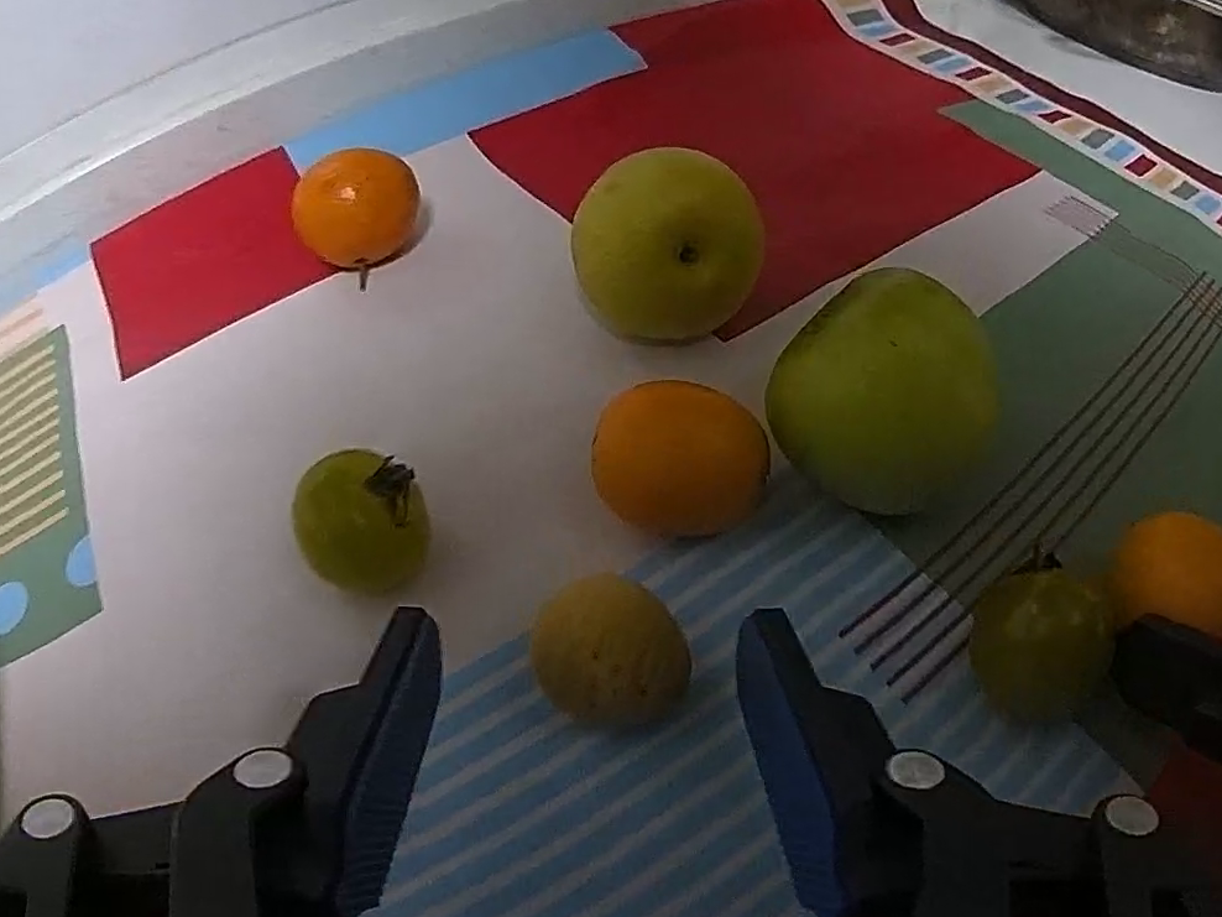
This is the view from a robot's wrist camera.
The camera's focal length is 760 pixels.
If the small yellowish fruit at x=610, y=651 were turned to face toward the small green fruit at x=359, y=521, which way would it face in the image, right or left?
left
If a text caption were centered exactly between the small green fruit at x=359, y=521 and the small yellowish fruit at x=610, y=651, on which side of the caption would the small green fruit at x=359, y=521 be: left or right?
left
